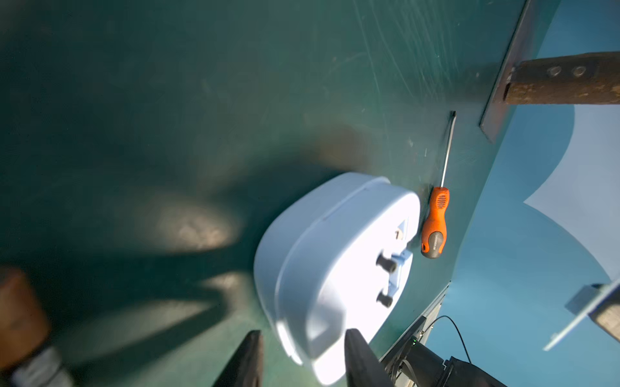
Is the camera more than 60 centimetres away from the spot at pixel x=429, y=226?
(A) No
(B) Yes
(A) No

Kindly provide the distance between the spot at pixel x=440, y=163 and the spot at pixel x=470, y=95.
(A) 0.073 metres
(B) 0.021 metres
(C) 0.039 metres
(A) 0.073 metres

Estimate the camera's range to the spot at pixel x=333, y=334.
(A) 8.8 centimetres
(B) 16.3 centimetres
(A) 8.8 centimetres

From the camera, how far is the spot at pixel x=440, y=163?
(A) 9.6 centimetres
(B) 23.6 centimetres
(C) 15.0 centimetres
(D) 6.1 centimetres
(B) 23.6 centimetres

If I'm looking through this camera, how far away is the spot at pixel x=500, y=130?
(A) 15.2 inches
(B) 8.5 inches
(A) 15.2 inches

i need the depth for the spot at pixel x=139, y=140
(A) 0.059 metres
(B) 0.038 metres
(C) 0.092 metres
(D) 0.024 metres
(A) 0.059 metres

